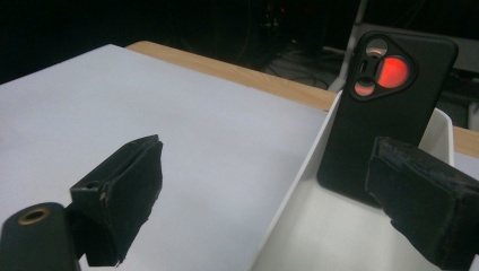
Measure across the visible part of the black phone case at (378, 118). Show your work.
Actual span ≈ 16.2 cm
Opposite edges: (348, 195), (412, 35)
Apparent span = √((412 - 348)² + (195 - 35)²) = 172 px
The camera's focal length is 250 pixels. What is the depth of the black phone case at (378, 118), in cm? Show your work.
Depth = focal length · actual span / apparent span = 250 · 16.2 / 172 = 23.5 cm
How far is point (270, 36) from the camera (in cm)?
178.0
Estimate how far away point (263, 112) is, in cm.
38.7
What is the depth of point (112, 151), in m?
0.32
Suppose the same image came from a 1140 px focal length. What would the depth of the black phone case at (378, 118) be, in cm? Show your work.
Depth = focal length · actual span / apparent span = 1140 · 16.2 / 172 = 107.4 cm
